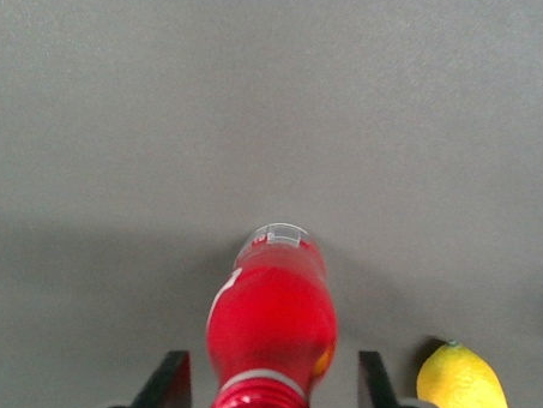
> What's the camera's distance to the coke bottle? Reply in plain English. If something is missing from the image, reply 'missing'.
Its depth is about 5.8 in.
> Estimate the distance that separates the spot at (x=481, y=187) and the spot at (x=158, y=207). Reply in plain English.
Roughly 7.8 in.
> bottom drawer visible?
No
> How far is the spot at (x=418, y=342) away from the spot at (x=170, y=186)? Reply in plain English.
I'd say 7.3 in.
